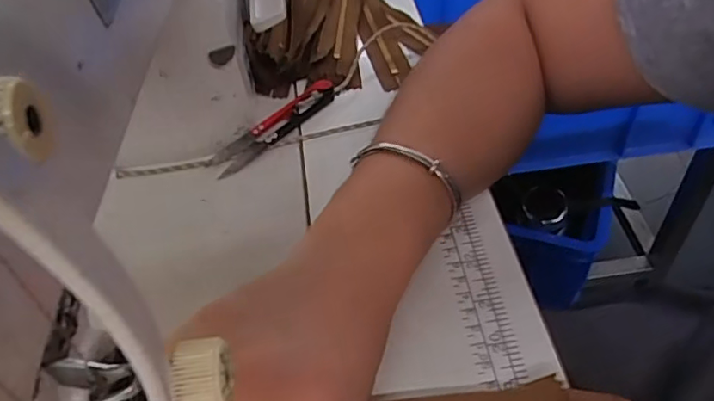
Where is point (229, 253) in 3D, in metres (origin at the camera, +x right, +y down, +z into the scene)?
(-0.075, 0.031, 0.341)

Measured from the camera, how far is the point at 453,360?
28.3cm

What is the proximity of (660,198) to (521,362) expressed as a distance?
1.05 m

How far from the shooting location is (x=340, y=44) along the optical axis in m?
0.45

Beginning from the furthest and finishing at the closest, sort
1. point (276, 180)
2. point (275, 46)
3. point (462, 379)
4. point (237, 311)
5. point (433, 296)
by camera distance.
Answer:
point (275, 46) > point (276, 180) > point (433, 296) > point (462, 379) > point (237, 311)

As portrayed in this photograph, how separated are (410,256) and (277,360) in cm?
9.0

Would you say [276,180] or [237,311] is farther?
[276,180]

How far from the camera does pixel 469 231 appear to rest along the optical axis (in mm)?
335

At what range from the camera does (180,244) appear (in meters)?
0.34

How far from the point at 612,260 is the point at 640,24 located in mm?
788

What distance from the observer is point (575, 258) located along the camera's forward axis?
2.756ft

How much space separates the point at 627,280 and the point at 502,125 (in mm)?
820

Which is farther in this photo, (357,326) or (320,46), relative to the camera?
(320,46)

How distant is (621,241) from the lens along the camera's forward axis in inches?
39.61

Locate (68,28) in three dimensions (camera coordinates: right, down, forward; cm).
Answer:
(-7.7, -4.6, 15.4)

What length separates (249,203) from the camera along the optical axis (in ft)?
1.20

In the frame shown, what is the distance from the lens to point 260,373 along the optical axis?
20.9 cm

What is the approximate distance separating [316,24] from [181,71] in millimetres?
156

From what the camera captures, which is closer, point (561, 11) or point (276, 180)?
point (561, 11)

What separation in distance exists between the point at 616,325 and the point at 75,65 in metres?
0.47

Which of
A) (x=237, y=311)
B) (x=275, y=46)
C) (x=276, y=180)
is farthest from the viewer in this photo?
(x=275, y=46)

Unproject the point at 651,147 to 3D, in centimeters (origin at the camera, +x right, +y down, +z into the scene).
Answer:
(35.9, -6.4, 70.7)

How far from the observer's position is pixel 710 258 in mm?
1122
